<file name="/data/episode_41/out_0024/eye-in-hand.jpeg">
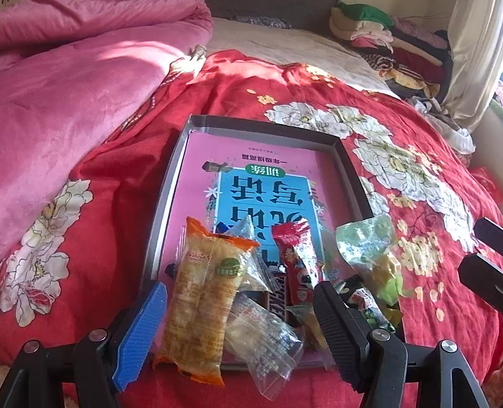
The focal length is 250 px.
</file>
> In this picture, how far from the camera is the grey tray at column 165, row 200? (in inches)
About 9.6 inches.
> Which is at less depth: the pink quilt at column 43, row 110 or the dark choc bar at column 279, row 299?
The dark choc bar.
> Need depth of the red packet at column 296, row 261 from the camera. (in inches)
About 7.4 inches.
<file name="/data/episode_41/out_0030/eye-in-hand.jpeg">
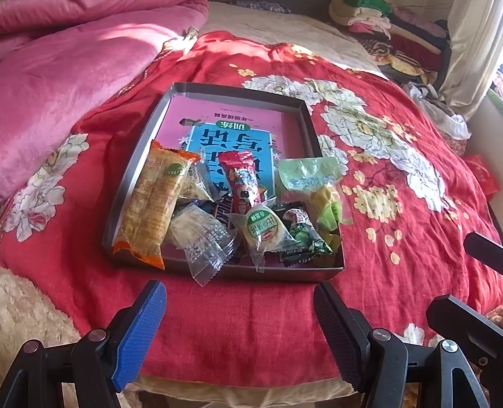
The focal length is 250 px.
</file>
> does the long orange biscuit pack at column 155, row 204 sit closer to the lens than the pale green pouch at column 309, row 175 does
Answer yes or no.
Yes.
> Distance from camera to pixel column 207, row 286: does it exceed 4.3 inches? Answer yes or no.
Yes.
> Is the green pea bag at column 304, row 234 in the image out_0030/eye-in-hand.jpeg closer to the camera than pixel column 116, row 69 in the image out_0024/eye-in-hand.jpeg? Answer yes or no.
Yes.
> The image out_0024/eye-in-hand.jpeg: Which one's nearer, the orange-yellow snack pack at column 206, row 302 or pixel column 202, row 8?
The orange-yellow snack pack at column 206, row 302.
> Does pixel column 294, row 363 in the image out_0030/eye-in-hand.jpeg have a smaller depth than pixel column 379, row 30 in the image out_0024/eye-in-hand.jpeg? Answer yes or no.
Yes.
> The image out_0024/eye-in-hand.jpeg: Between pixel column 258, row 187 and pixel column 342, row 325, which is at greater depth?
Pixel column 258, row 187.
